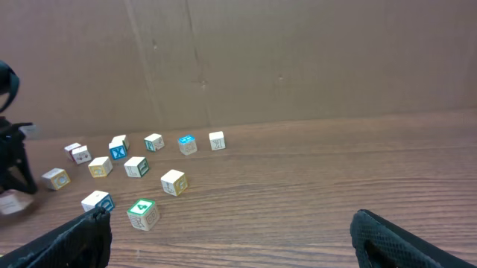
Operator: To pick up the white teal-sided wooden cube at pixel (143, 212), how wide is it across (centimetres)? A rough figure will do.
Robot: 4 cm
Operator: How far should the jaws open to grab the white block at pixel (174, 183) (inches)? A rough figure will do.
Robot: 2 in
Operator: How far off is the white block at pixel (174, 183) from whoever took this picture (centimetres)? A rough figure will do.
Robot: 39 cm
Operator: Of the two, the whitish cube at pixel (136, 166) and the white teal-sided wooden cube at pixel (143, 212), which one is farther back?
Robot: the whitish cube
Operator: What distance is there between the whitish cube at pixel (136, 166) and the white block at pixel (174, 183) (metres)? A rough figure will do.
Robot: 0.11 m
